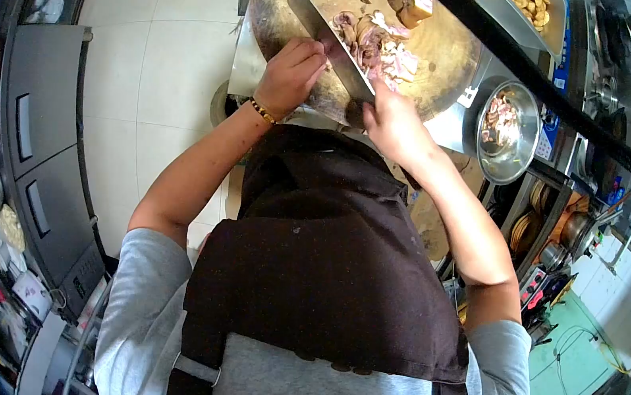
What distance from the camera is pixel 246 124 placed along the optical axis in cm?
30.7

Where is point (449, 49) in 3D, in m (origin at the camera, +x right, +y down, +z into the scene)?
(0.237, -0.258, 0.322)

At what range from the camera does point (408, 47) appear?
1.060 ft

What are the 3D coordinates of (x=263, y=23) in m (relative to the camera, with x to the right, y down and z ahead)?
(-0.078, -0.253, 0.284)

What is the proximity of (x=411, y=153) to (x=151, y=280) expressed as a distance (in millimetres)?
301

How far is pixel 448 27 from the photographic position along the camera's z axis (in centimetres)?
30.2

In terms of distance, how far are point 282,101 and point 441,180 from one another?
0.727 feet

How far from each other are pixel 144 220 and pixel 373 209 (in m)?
0.28

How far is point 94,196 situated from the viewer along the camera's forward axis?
1.19m

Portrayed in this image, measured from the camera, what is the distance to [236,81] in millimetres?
414

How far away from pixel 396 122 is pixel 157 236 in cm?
29.5

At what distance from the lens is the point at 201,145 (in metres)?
0.29

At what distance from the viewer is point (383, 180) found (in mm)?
335

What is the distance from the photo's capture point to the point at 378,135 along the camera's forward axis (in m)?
0.26

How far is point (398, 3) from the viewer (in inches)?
10.51

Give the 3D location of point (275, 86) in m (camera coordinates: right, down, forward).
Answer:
(-0.053, -0.144, 0.291)
